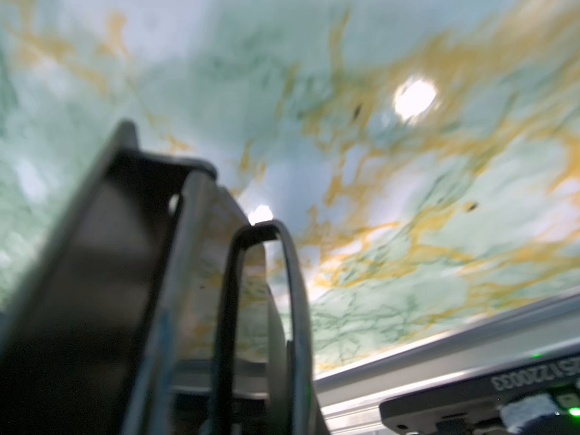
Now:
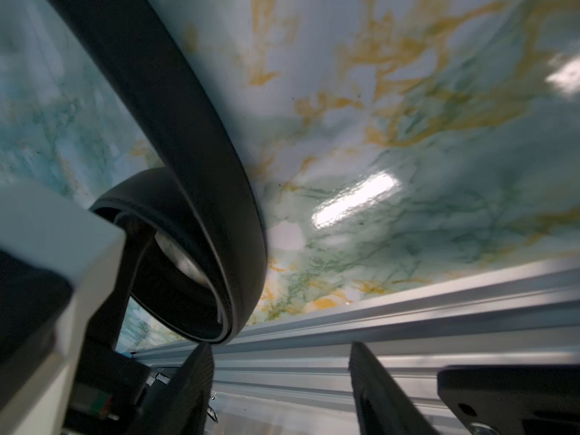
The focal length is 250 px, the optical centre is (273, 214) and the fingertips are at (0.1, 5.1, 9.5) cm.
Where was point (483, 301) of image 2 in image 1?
[398, 360]
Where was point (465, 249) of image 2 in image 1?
[389, 336]
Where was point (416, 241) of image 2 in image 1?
[356, 335]
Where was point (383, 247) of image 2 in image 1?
[333, 341]
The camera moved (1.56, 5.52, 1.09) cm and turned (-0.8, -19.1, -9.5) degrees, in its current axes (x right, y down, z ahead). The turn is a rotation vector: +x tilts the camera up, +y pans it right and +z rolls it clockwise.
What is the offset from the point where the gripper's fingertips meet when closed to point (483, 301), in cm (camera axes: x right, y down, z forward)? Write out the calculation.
In image 1: (398, 360)
Lens distortion: small
With the camera's turn undone = (398, 360) rotated by (0.8, 19.1, 9.5) degrees = (490, 422)
Disparity in y = 422 - 301 = 121 px
Pixels from centre = 422 - 214 = 208 px
Depth = (focal length × move down - pixels from centre × move ahead) / disparity = (250 × 5.52 - 208 × 1.09) / 121 = (1380 - 226.72) / 121 = 1153.28 / 121 = 9.5 cm
Right of the camera ≈ 7.9 cm
Down from the camera ≈ 3.1 cm
From the fingertips = (right, down, depth) - fingertips = (7.9, 3.1, 9.5) - (0.1, 5.1, 9.5) = (7.8, -2.0, 0.0) cm
Between the fingers? no
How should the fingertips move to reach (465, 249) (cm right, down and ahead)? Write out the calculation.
In image 1: (389, 336)
Lens distortion: small
With the camera's turn undone = (389, 336) rotated by (0.8, 19.1, 9.5) degrees = (482, 389)
Disparity in y = 389 - 249 = 140 px
Pixels from centre = 389 - 214 = 175 px
Depth = (focal length × move down - pixels from centre × move ahead) / disparity = (250 × 5.52 - 175 × 1.09) / 140 = (1380 - 190.75) / 140 = 1189.25 / 140 = 8.5 cm
Right of the camera = (x - centre x) × depth / focal length = (465 - 273) × 8.5 / 250 = 6.5 cm
Down from the camera = (y - centre y) × depth / focal length = (249 - 214) × 8.5 / 250 = 1.2 cm
From the fingertips = (right, down, depth) - fingertips = (6.5, 1.2, 8.5) - (0.1, 5.1, 9.5) = (6.4, -3.9, -1.0) cm
Between the fingers? no
